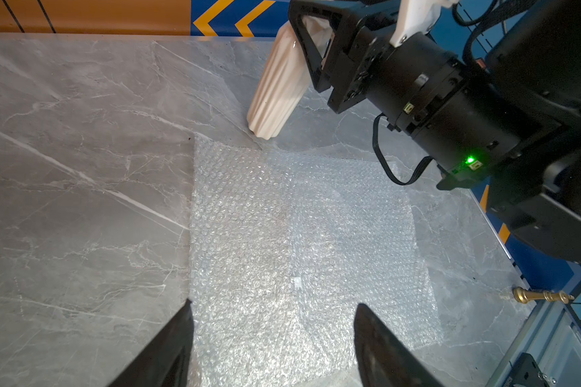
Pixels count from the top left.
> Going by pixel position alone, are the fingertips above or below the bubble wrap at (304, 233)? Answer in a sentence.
The fingertips appear below the bubble wrap at (304, 233) in the photo.
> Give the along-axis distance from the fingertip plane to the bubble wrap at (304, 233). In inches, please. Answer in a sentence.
Projected onto the approach axis, the distance from the fingertips to the bubble wrap at (304, 233) comes to 8.6 inches.
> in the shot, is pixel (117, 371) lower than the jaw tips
Yes.
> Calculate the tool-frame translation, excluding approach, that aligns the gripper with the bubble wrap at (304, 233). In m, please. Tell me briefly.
Move 0.041 metres right and 0.125 metres down.
